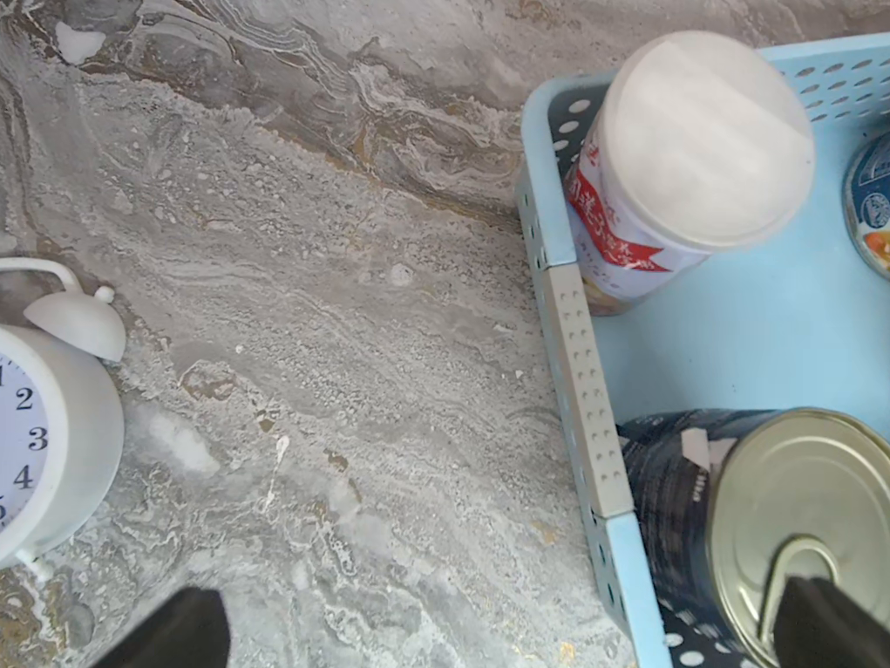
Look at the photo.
The in-plane displacement between the gripper axis and the white-lidded can amounts to 5.3 centimetres right and 3.2 centimetres up.
The side offset from the fingertips to the basket at 781,325 works out to 14.1 centimetres right.
To be level with the basket at 781,325, the gripper must still advance 19.1 centimetres.
Along the gripper's pointing direction, the white-lidded can lies ahead of the fingertips by 9.9 centimetres.
